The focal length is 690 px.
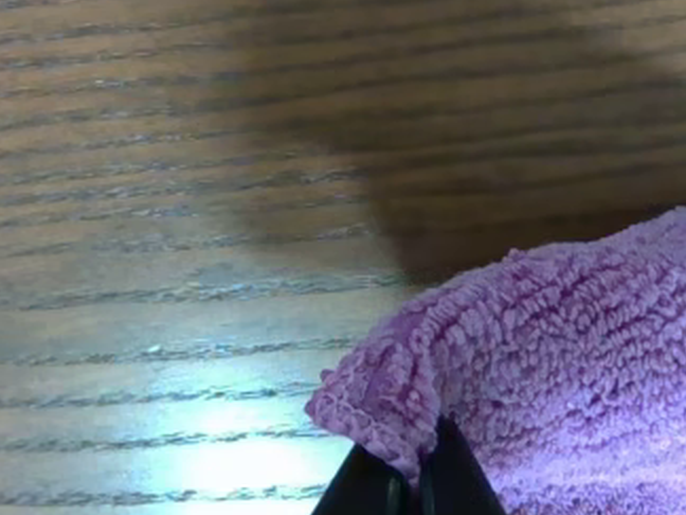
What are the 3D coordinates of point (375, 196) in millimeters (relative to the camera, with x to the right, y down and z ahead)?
(7, -13, 142)

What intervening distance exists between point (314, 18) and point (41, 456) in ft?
0.36

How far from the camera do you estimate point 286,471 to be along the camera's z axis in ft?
0.51

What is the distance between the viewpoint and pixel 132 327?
0.15 meters

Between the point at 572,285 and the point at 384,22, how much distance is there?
63 millimetres

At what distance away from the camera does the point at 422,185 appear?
14.2 centimetres

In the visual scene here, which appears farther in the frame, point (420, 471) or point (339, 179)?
point (339, 179)

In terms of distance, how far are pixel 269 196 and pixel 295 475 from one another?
0.202 ft

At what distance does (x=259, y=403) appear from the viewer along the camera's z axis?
0.500ft

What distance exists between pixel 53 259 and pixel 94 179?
1.9cm

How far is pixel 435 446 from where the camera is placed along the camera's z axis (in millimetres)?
83

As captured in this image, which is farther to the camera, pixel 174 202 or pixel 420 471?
pixel 174 202

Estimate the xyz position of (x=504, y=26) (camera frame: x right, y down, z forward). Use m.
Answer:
(0.033, -0.047, 0.135)

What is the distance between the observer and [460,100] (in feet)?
0.45

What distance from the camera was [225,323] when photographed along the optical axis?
0.488ft

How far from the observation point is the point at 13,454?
156mm

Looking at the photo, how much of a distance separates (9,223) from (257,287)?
0.169ft

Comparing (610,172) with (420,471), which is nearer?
(420,471)

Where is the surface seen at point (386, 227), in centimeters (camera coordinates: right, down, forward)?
(0.9, -0.6, 14.4)

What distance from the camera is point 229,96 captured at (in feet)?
0.46

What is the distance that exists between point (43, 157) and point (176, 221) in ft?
0.10
